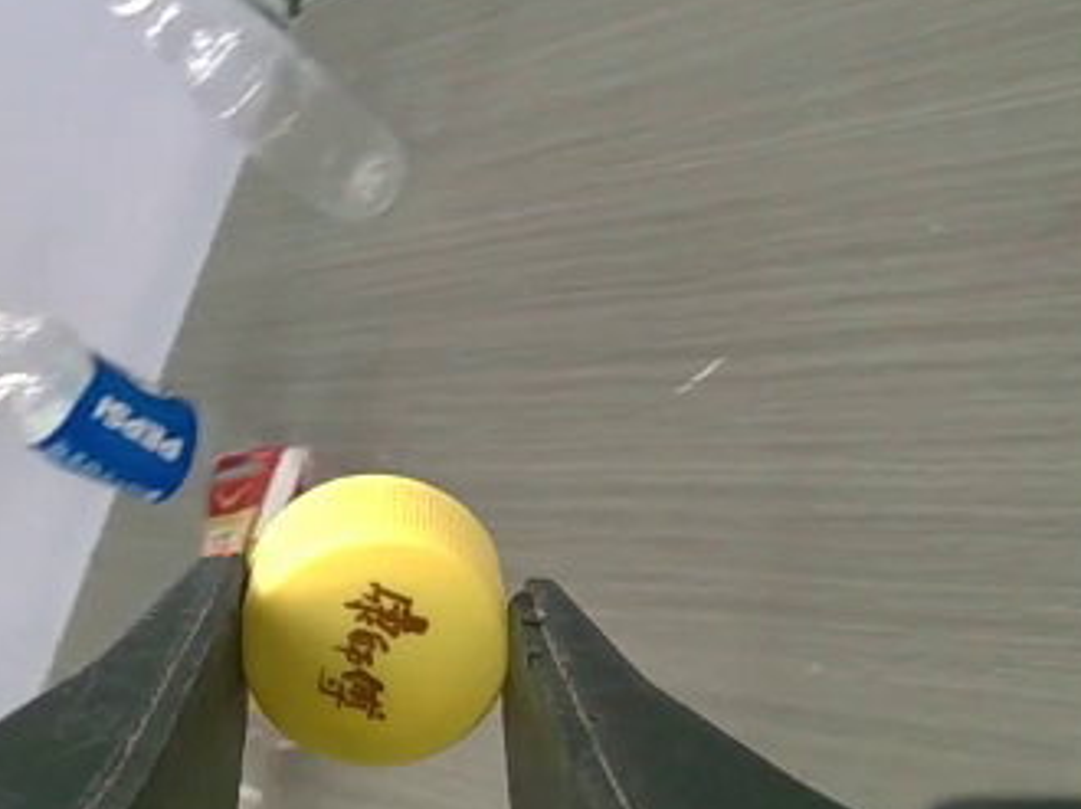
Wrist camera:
Q1. If the camera panned left, would the bottle near (34,378)'s distance from the centre of the view grow?
A1. no

Q2. In standard image coordinates, where y grows downward, which of the yellow cap near (375,630) or the bottle near (34,378) has the larger y value?
A2. the yellow cap

Q3. Suppose the bottle near (34,378) leans over sideways onto the yellow cap near (375,630). Which side of the bottle near (34,378) should be propped, left or right, camera's view?
A3. right

Q4. If a depth map placed the bottle near (34,378) at the distance where the yellow cap near (375,630) really is, would the mapped distance for the bottle near (34,378) be too high or too low?
A4. too low

Q5. If pixels are streamed from the bottom row upward, does the yellow cap near (375,630) arrive after the bottle near (34,378)?
A5. no

